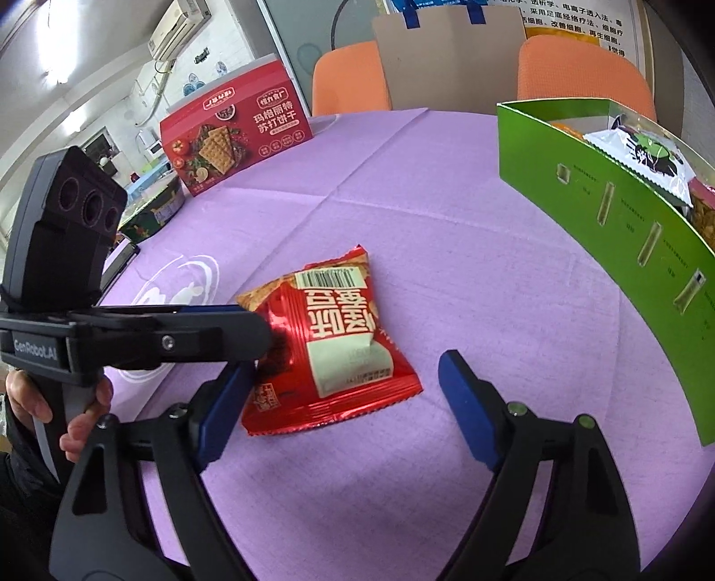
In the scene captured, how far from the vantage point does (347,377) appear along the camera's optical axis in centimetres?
11.3

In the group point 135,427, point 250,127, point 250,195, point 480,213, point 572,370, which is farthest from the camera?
point 250,127

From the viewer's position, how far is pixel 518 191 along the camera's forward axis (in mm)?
184

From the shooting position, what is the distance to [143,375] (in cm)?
17.2

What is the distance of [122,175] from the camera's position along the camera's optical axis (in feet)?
9.249

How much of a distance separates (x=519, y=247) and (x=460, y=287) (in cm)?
5.3

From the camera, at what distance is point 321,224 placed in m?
0.226

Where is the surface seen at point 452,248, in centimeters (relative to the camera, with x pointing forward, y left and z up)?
(16.7, -6.9, 2.1)

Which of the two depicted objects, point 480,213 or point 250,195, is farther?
point 250,195

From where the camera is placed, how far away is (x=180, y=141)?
0.337 m

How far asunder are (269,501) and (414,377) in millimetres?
94

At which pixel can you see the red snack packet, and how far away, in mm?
[331,340], 113 mm

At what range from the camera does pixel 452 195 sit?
20.2 centimetres

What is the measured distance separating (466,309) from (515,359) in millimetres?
39

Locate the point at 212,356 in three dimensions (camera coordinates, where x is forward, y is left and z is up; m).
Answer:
(0.089, 0.048, -0.028)

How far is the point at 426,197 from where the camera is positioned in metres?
0.209

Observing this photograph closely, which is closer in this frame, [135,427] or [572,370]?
[135,427]

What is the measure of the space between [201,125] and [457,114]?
388mm
